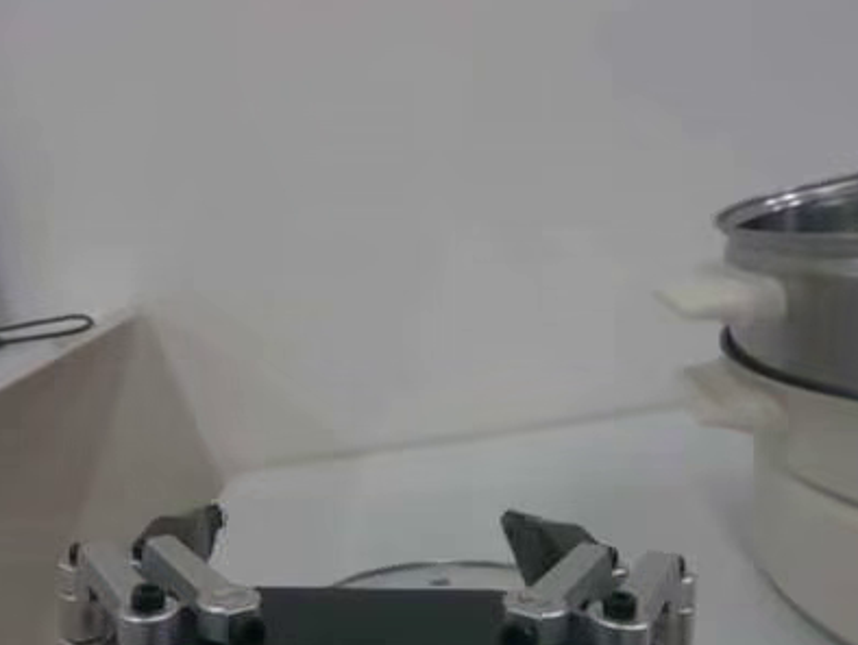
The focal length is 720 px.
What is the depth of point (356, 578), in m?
0.548
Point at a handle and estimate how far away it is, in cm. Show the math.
Position in the image: (732, 295)
Endpoints: (656, 293), (785, 293)
Span in the image = 785 − 656 = 129 px
Physical span ≈ 6.5 cm
Distance from the camera = focal length × physical span / span in the image = 720 × 6.5 / 129 = 36.3 cm
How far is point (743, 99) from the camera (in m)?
0.671
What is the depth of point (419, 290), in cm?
74.8
